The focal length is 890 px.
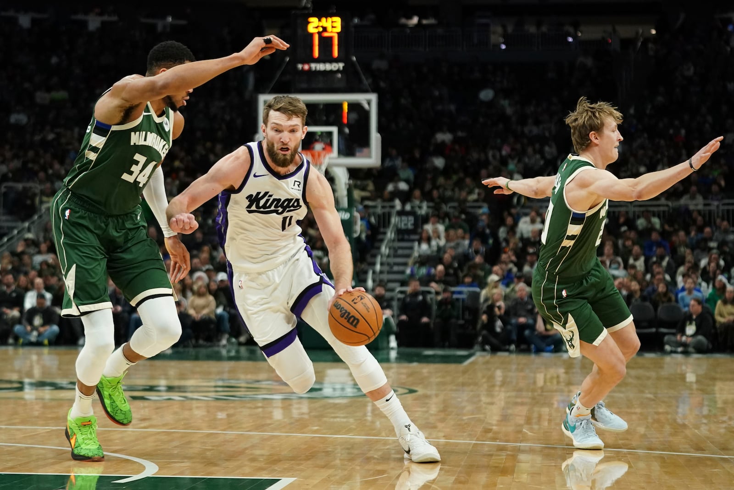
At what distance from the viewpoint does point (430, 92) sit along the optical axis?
25.5 meters

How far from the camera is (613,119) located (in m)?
5.91

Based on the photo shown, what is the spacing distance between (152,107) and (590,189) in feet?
8.95

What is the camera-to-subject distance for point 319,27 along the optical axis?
14.2 m

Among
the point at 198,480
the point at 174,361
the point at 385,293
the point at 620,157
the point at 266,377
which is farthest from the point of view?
the point at 620,157

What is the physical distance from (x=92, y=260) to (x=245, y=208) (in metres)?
0.95

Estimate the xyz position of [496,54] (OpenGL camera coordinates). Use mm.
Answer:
(3869, 5670, -26703)

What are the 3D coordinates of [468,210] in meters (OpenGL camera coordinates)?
(2.20, 0.76, -19.44)

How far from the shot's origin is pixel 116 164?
530 centimetres

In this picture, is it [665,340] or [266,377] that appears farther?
[665,340]

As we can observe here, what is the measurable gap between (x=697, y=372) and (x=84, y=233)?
28.3ft

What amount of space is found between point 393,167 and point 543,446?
54.9ft

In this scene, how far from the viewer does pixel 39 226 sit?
20.5 m

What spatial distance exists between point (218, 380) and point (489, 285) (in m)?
6.48

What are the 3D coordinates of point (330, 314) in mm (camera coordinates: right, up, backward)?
(-212, -397, -5129)

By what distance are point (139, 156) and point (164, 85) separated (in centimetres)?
75

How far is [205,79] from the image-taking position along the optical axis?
4.62 meters

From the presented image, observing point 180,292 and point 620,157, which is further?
point 620,157

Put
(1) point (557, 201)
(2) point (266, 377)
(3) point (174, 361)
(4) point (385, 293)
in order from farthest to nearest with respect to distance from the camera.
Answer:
(4) point (385, 293) > (3) point (174, 361) > (2) point (266, 377) > (1) point (557, 201)

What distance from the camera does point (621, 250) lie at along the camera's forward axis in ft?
55.3

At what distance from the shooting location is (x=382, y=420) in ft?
23.4

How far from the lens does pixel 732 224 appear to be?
18375mm
